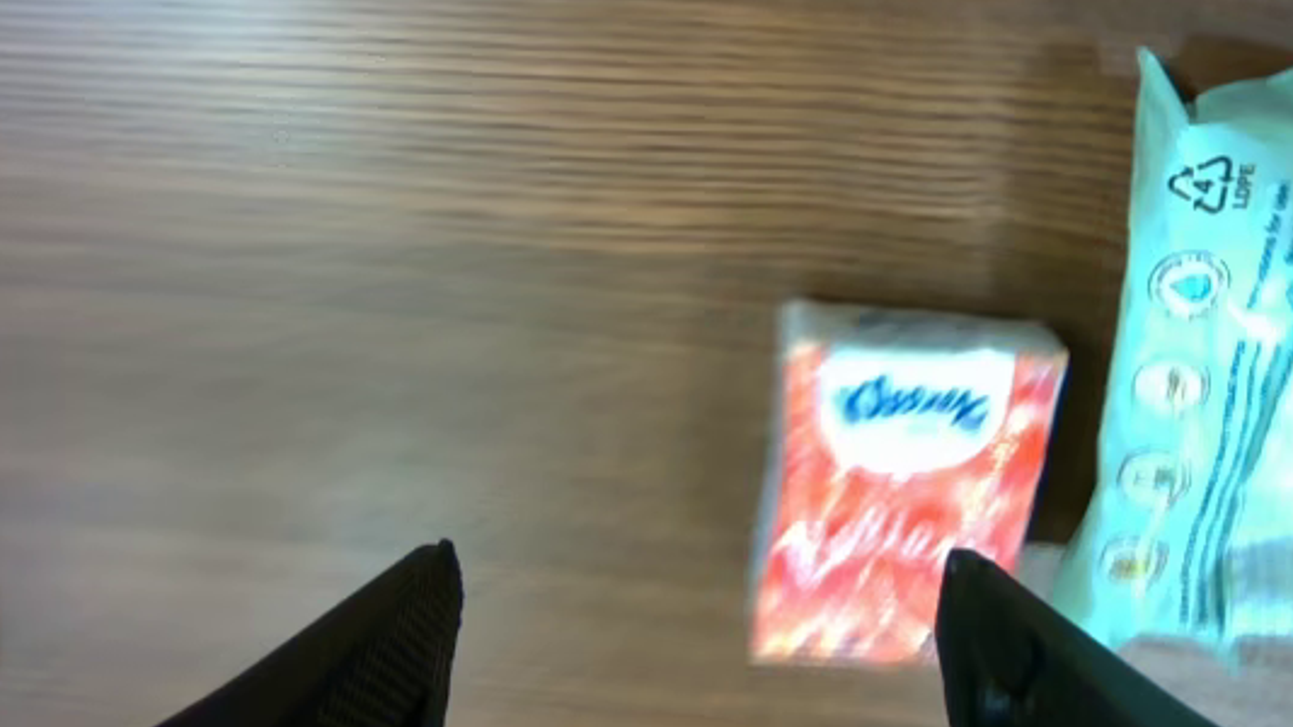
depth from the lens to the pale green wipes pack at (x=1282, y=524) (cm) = 14
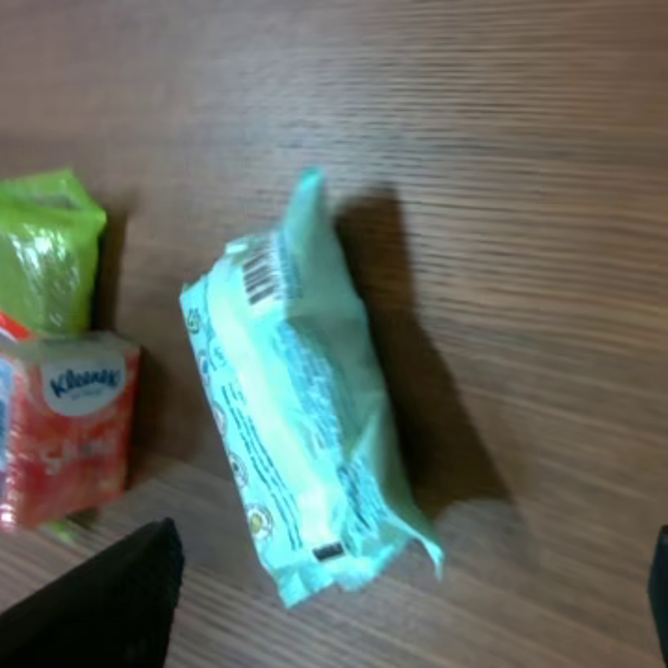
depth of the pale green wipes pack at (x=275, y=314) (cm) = 18
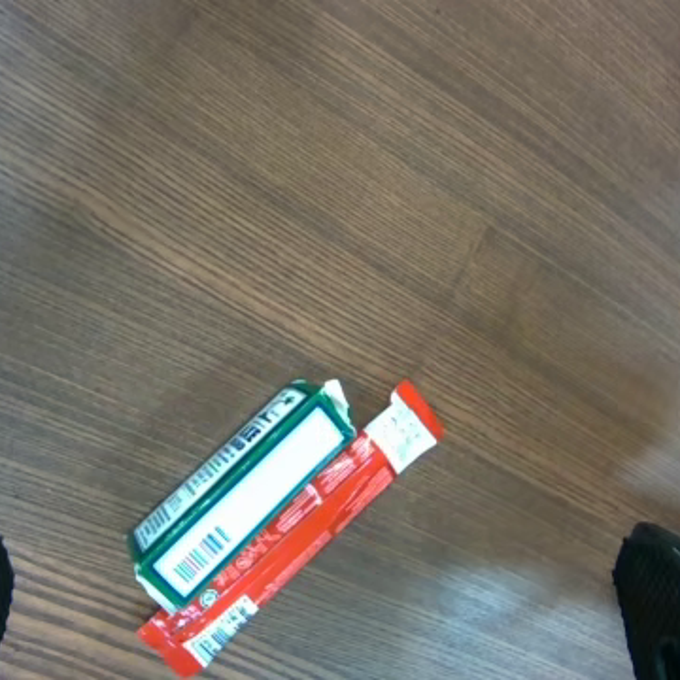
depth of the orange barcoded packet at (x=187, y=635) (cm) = 25
